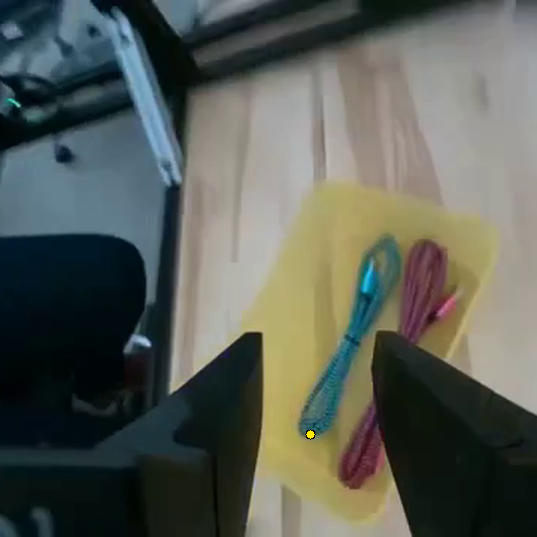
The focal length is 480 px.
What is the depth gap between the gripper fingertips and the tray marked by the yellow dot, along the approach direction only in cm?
16.6
